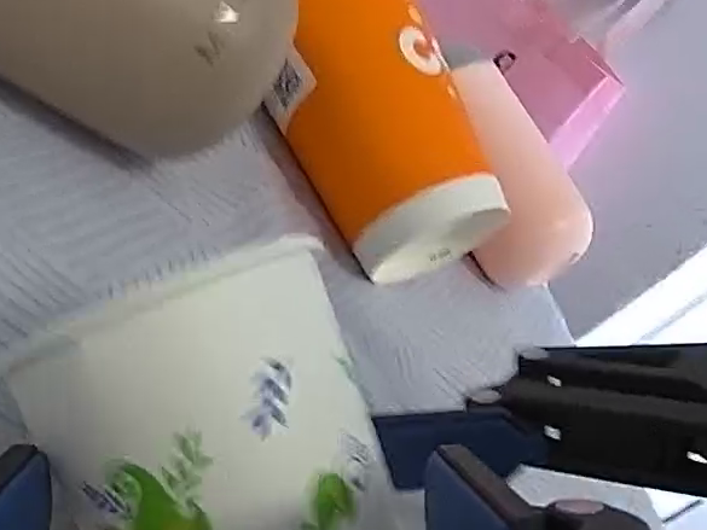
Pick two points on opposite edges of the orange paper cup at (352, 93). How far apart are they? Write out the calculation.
True span ≈ 6.6 cm
Edge pixels: (278, 126), (441, 55)
Span in pixels = √((441 − 278)² + (126 − 55)²) = 178 px
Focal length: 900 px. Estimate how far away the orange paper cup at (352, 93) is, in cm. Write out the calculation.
Depth = focal length × true span / span in pixels = 900 × 6.6 / 178 = 33.4 cm
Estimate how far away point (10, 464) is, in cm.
13.6
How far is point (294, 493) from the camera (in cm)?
14.0
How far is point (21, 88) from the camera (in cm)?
24.5
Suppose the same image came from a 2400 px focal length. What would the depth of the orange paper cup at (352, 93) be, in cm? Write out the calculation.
Depth = focal length × true span / span in pixels = 2400 × 6.6 / 178 = 89.0 cm
